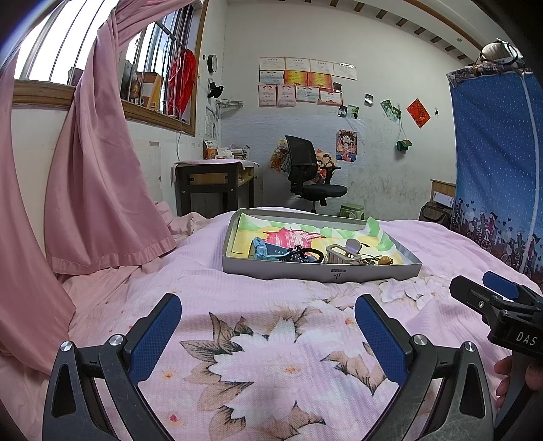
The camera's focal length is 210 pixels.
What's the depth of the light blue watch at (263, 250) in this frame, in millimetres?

295

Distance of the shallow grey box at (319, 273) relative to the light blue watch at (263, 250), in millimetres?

87

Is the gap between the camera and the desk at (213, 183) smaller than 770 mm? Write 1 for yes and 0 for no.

0

